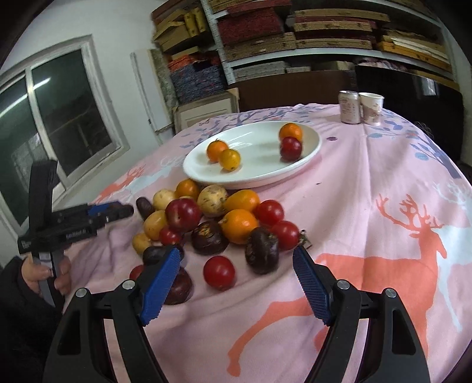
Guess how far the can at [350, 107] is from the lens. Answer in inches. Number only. 14.4
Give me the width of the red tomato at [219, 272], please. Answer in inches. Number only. 1.1
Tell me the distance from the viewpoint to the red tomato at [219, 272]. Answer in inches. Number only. 5.6
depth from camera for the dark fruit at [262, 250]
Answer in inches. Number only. 5.5
